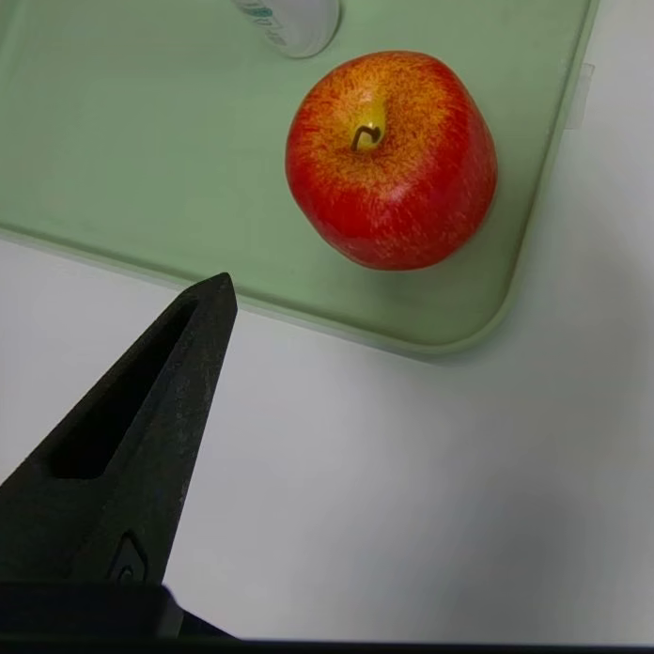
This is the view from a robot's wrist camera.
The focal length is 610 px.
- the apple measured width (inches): 2.8
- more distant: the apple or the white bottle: white bottle
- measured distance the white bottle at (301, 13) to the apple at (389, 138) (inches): 4.8
